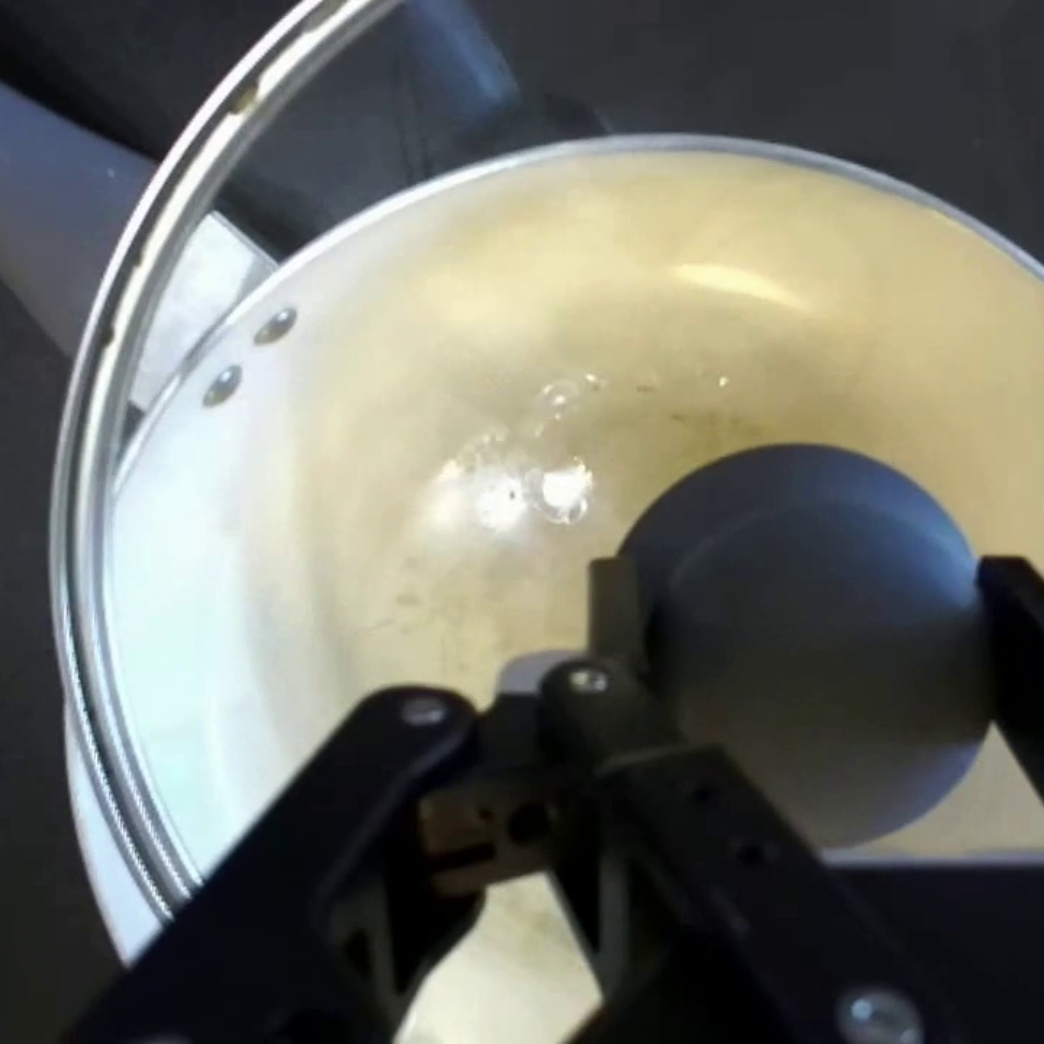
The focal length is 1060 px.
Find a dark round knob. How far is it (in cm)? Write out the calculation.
Location: (817, 654)
Opposite edges: (655, 503), (975, 753)
Span in the image = sqrt((975 - 655)^2 + (753 - 503)^2) = 406 px
Actual span ≈ 5.9 cm
Depth = focal length * actual span / span in the image = 1060 * 5.9 / 406 = 15.4 cm
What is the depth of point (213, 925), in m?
0.086
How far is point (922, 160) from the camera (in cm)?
29.5
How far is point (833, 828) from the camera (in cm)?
15.3
